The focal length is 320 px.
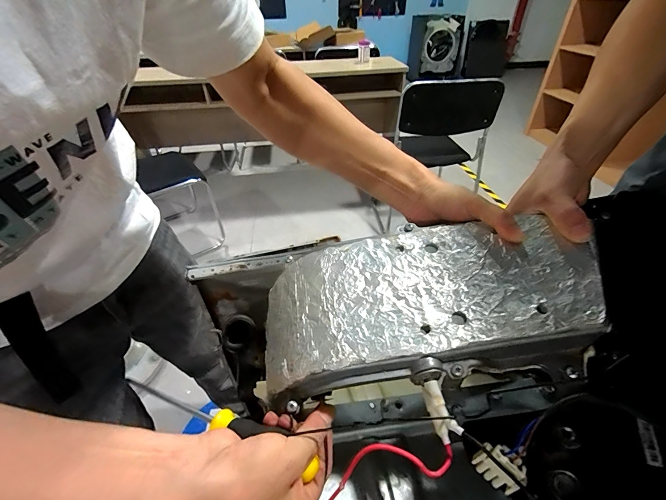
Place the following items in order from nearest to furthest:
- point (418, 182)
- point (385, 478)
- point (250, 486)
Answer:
point (250, 486) < point (385, 478) < point (418, 182)

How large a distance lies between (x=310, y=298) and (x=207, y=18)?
0.228 metres

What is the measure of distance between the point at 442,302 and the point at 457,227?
0.273 ft

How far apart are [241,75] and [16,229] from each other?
22.8 cm

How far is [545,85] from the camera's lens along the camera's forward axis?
1.727 metres

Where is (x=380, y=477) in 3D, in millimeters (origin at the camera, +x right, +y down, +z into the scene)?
(44, 208, 293)

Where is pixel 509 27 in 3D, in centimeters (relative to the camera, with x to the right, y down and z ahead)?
(116.1, -146.1, 210.2)

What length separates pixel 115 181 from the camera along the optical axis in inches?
14.66

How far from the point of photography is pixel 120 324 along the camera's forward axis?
1.596 feet

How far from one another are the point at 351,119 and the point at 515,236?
211 mm

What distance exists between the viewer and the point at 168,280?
54.1 centimetres

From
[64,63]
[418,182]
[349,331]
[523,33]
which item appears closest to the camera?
[64,63]

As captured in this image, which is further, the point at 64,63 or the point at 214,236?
the point at 214,236

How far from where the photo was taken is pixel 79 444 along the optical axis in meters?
0.198

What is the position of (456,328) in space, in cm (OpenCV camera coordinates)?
(9.7, 6.2, 25.0)

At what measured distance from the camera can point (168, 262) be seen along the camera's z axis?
54.3cm

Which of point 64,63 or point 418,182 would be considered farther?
point 418,182

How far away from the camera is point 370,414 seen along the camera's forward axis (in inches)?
13.13

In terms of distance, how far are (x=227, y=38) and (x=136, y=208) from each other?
0.313 m

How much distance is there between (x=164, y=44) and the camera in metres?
0.240

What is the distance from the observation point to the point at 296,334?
28.2cm

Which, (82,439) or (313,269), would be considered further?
(313,269)

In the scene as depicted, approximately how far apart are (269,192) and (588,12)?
1.762 metres
